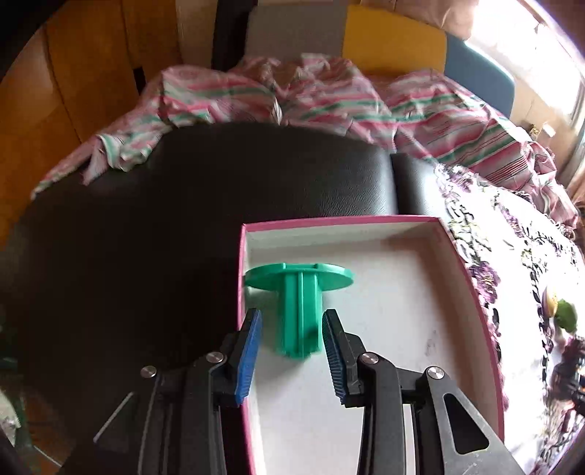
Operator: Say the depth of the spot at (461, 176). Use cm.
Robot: around 28.6 centimetres
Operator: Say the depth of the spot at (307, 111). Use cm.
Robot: around 41.9 centimetres
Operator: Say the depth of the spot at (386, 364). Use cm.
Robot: around 7.0 centimetres
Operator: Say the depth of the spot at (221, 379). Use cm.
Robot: around 6.9 centimetres
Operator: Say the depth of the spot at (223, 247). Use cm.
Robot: around 20.5 centimetres
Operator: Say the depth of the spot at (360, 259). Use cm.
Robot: around 18.9 centimetres
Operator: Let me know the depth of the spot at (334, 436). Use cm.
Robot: around 11.4 centimetres
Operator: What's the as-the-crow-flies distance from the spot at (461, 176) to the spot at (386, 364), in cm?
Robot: around 38.0 centimetres
